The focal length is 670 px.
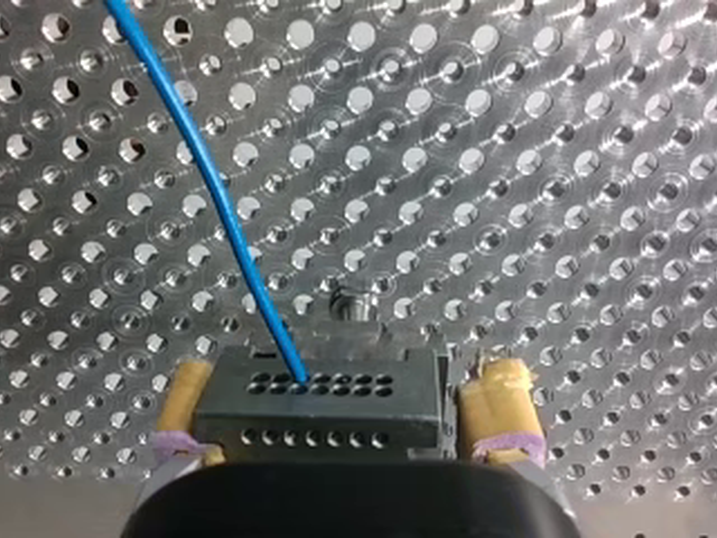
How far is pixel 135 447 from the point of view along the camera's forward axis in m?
0.296

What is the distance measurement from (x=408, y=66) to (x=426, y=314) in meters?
0.095

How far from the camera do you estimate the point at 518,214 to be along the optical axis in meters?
0.249

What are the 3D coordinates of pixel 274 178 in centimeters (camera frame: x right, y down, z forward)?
(-3.0, -3.3, 24.3)

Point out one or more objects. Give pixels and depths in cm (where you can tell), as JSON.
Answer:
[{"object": "dark grey connector", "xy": [321, 404]}, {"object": "perforated table", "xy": [630, 169], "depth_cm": 24.1}, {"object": "cable", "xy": [213, 189]}]

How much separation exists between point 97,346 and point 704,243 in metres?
0.239

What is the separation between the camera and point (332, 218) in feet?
0.819

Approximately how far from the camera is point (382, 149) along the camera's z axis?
0.238 metres

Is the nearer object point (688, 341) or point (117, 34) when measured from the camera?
point (117, 34)

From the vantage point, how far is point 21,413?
0.289 metres

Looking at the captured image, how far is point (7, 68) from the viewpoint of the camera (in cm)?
22.7

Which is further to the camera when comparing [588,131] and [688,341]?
[688,341]

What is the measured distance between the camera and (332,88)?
229 mm

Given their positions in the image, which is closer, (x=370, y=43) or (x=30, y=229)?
(x=370, y=43)

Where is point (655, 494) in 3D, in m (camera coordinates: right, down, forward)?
(0.134, 0.102, 0.306)

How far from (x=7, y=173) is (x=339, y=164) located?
12.0cm

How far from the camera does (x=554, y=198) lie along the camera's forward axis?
24.6cm

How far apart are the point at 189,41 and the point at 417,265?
0.369 ft
